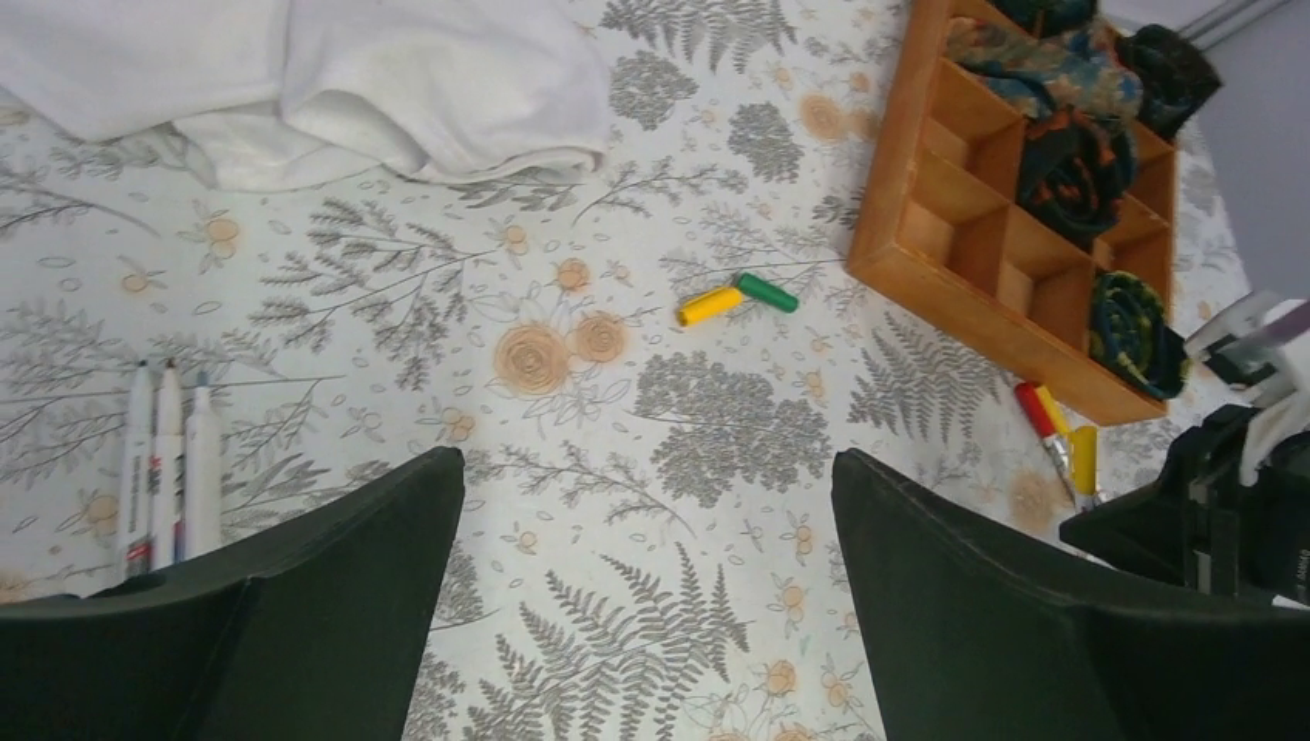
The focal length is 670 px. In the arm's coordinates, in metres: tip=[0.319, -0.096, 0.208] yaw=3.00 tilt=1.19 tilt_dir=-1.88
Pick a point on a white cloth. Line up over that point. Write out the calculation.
White cloth: at (448, 91)
Spot straight below the gripper: (494, 521)
Error right in the image ≈ -0.046 m
Error up in the image ≈ 0.200 m
Image right, in the arm's axes = (cos(yaw), sin(yaw)) = (cos(3.00), sin(3.00)) = (-0.990, 0.141)
Image up, in the arm's axes = (-sin(yaw), cos(yaw)) = (-0.141, -0.990)
Move = error right · image right + error up · image up = -0.046 · (-0.990, 0.141) + 0.200 · (-0.141, -0.990) = (0.017, -0.204) m
Target = tip + move = (0.319, -0.096) + (0.017, -0.204) = (0.336, -0.300) m
Distance to move = √(0.017² + (-0.204)²) = 0.205 m
Lined up before moving (within 0.02 m)? 0.205 ≥ 0.02, so no
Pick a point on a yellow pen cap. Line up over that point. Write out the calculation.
Yellow pen cap: at (725, 297)
Spot straight below the gripper: (494, 521)
Error right in the image ≈ 0.124 m
Error up in the image ≈ 0.135 m
Image right, in the arm's axes = (cos(yaw), sin(yaw)) = (cos(3.00), sin(3.00)) = (-0.990, 0.141)
Image up, in the arm's axes = (-sin(yaw), cos(yaw)) = (-0.141, -0.990)
Move = error right · image right + error up · image up = 0.124 · (-0.990, 0.141) + 0.135 · (-0.141, -0.990) = (-0.142, -0.116) m
Target = tip + move = (0.319, -0.096) + (-0.142, -0.116) = (0.177, -0.212) m
Distance to move = √((-0.142)² + (-0.116)²) = 0.183 m
Lined up before moving (within 0.02 m)? 0.183 ≥ 0.02, so no
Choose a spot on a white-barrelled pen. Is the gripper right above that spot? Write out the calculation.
White-barrelled pen: at (203, 494)
Spot straight below the gripper: (494, 521)
Error right in the image ≈ -0.123 m
Error up in the image ≈ 0.006 m
Image right, in the arm's axes = (cos(yaw), sin(yaw)) = (cos(3.00), sin(3.00)) = (-0.990, 0.141)
Image up, in the arm's axes = (-sin(yaw), cos(yaw)) = (-0.141, -0.990)
Move = error right · image right + error up · image up = -0.123 · (-0.990, 0.141) + 0.006 · (-0.141, -0.990) = (0.121, -0.023) m
Target = tip + move = (0.319, -0.096) + (0.121, -0.023) = (0.440, -0.119) m
Distance to move = √(0.121² + (-0.023)²) = 0.123 m
Lined up (within 0.02 m)? 0.123 ≥ 0.02, so no
